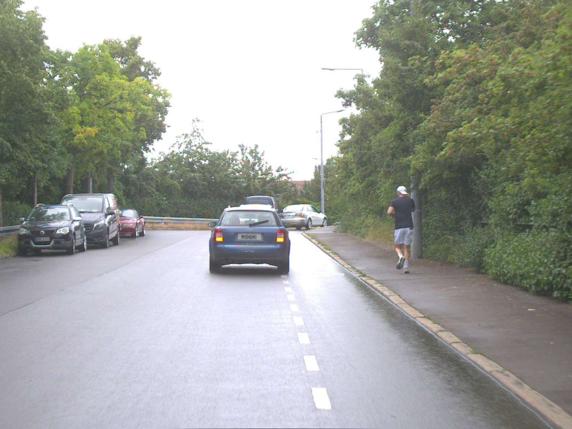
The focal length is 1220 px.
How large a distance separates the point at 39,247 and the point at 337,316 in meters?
21.3

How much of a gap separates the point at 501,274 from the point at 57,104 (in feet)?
67.7

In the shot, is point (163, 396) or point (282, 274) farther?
point (282, 274)

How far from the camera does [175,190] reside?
78379mm

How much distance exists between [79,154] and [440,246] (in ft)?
70.5

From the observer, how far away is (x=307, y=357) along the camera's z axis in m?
11.9

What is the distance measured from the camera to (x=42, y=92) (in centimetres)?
3726

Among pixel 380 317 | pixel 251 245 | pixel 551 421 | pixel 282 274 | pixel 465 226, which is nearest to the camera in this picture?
pixel 551 421

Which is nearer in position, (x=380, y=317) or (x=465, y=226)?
(x=380, y=317)

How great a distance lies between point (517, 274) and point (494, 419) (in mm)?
11472

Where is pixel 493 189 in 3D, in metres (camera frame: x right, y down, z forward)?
(4.14, -0.50, 24.57)

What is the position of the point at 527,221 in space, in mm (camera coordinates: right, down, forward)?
(4247, 121, 21599)

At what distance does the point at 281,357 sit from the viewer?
11.8 meters

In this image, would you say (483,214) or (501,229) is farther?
(483,214)

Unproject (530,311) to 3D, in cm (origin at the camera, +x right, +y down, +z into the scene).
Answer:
(324, 128, 1629)

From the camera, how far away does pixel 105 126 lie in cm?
4980

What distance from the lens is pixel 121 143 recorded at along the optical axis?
5534 cm

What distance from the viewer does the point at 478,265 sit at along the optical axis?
24.3 meters

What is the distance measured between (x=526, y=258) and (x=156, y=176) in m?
57.4

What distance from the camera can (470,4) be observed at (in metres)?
34.0

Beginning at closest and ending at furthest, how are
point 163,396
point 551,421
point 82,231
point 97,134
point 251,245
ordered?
point 551,421, point 163,396, point 251,245, point 82,231, point 97,134

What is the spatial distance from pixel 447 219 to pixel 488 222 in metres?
6.75

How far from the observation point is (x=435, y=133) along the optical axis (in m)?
26.3
